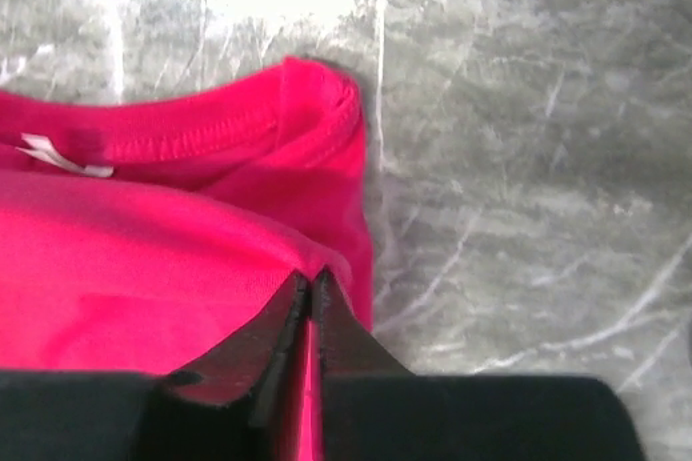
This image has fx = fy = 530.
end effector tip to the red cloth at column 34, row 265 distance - 10.6cm
